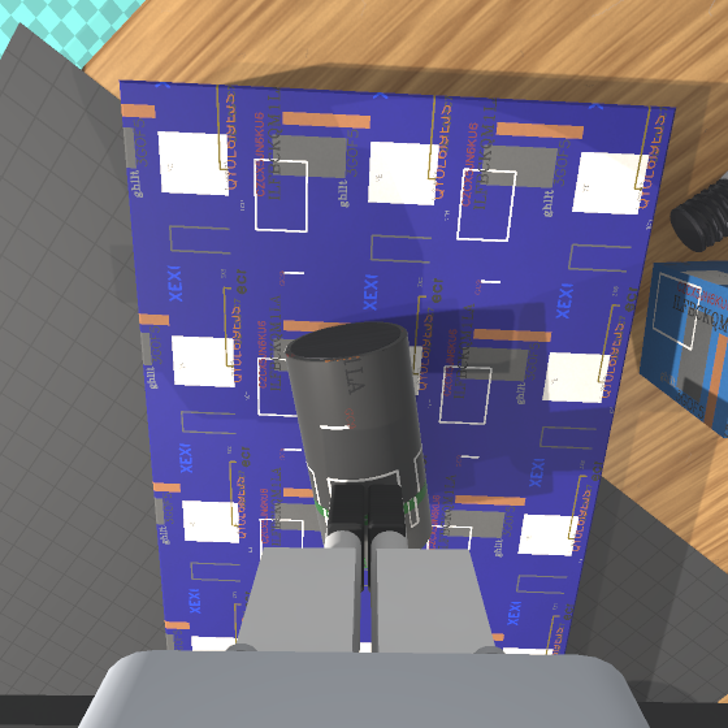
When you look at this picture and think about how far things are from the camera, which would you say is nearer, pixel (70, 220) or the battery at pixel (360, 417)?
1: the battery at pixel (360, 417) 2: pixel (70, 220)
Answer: 1: the battery at pixel (360, 417)
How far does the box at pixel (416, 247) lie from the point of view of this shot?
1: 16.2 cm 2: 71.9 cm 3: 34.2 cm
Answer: 1: 16.2 cm
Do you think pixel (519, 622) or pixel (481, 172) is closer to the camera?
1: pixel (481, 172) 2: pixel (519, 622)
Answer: 1: pixel (481, 172)
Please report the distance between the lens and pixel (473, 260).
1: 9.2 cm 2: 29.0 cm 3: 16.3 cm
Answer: 3: 16.3 cm
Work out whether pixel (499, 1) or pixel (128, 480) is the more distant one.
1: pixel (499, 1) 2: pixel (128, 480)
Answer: 2: pixel (128, 480)
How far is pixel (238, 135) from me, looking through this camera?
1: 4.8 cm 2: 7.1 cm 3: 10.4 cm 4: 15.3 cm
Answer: 4: 15.3 cm
